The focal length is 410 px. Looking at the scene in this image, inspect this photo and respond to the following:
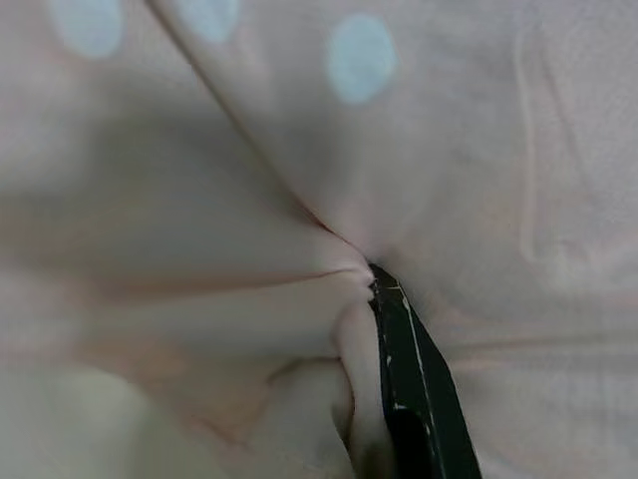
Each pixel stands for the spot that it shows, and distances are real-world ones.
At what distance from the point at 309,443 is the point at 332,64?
7.0 centimetres

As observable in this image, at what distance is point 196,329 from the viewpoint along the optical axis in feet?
0.299

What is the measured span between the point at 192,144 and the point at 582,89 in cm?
7.6

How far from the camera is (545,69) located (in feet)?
0.238

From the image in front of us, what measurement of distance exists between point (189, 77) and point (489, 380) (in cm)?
9.3

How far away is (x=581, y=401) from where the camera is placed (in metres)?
0.094

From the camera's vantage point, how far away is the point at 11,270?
3.90 inches

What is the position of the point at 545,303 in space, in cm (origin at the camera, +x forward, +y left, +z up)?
(8.9, -4.9, -1.4)

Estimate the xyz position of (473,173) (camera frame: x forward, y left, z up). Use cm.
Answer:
(8.1, -3.0, 1.3)

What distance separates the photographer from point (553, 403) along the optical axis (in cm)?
9.4

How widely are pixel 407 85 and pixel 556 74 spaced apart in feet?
0.087

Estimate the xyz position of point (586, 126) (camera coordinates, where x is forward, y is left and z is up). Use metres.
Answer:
(0.075, -0.049, 0.021)

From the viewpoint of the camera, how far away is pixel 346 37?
0.237 ft

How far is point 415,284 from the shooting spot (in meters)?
0.094

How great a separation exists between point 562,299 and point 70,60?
0.375 ft

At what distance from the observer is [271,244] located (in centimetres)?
8.9

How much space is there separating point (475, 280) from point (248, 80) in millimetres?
63

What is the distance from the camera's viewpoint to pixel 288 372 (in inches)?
3.29
